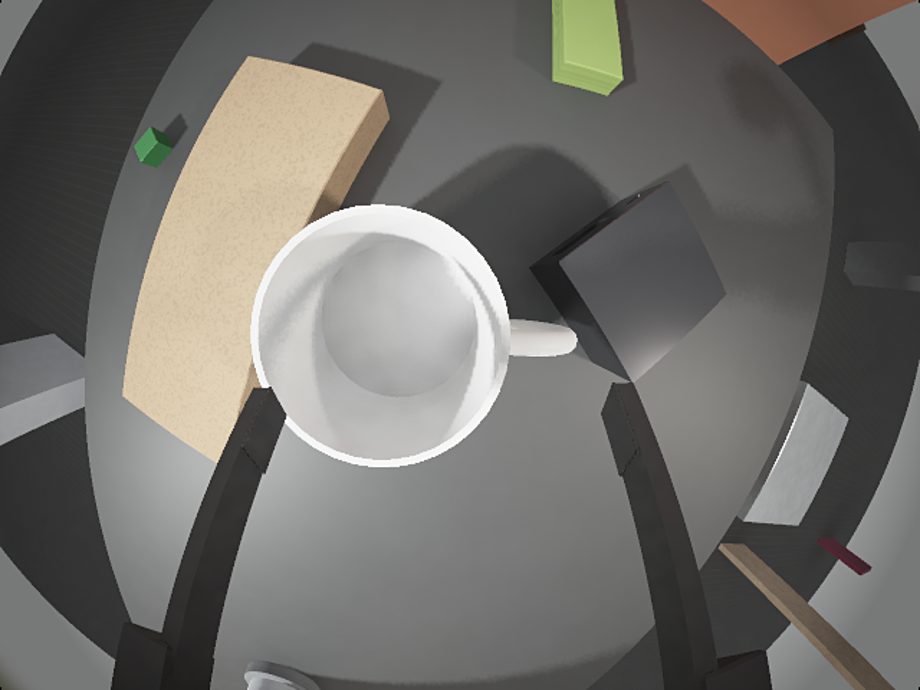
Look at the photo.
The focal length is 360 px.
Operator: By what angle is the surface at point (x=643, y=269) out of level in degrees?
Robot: 0°
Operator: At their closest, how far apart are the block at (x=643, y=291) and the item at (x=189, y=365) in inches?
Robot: 4.3 inches
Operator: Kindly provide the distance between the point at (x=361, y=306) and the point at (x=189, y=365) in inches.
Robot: 4.1 inches
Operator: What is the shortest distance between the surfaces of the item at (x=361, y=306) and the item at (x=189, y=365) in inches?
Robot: 0.5 inches
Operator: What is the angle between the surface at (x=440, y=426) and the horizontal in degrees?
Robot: 90°
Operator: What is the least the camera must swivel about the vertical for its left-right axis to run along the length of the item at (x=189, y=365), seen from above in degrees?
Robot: 64°
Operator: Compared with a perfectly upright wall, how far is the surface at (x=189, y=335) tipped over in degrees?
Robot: 90°
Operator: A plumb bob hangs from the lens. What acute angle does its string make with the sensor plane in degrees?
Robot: 80°
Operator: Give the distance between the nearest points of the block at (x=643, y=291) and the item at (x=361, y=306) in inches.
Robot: 0.4 inches
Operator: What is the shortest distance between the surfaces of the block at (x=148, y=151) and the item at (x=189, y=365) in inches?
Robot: 2.1 inches
